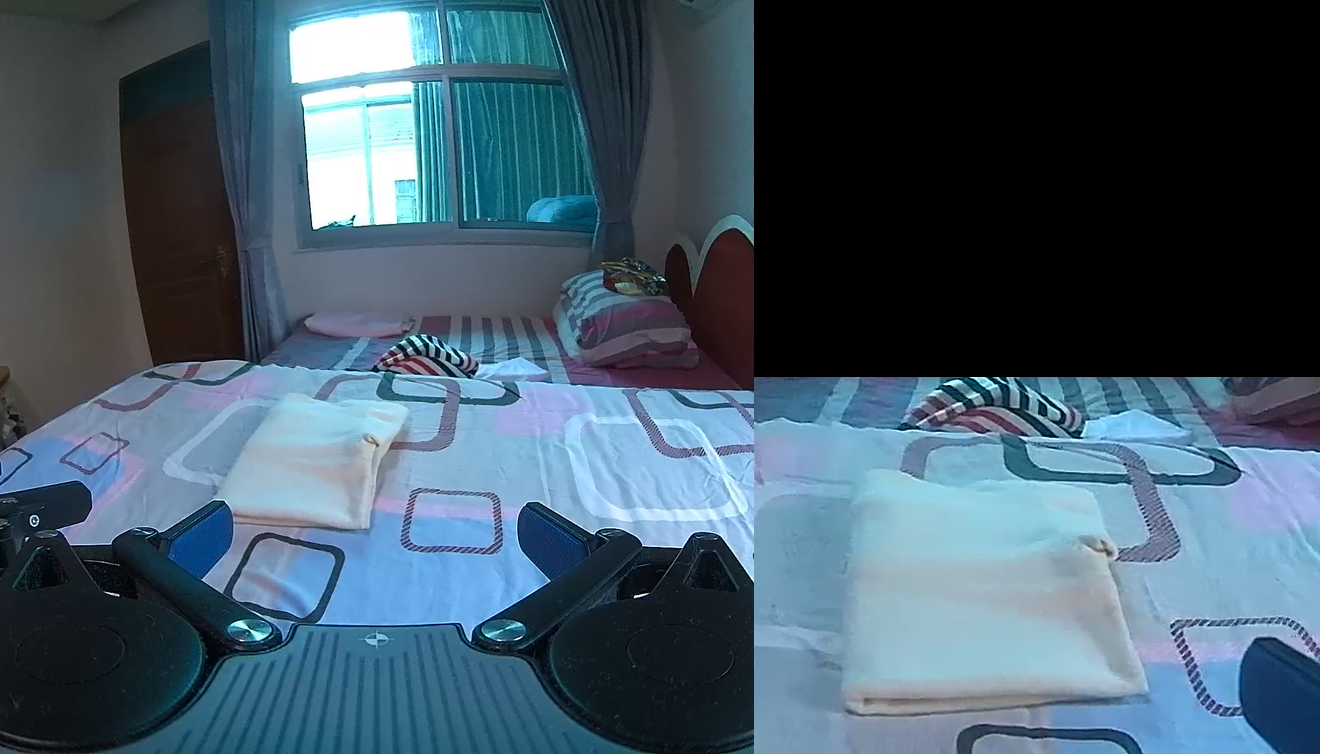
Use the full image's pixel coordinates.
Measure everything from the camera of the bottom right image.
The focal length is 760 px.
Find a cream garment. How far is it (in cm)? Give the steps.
Location: (983, 597)
Opposite edges: (847, 594), (1118, 589)
Size in the image = sqrt((1118 - 847)^2 + (594 - 589)^2) = 271 px
Actual size ≈ 18.1 cm
Distance = focal length * actual size / size in the image = 760 * 18.1 / 271 = 50.8 cm
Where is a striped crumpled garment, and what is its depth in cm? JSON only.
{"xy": [1003, 401], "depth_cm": 127.6}
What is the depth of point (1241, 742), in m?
0.411
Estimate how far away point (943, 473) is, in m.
0.742
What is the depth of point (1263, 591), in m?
0.564
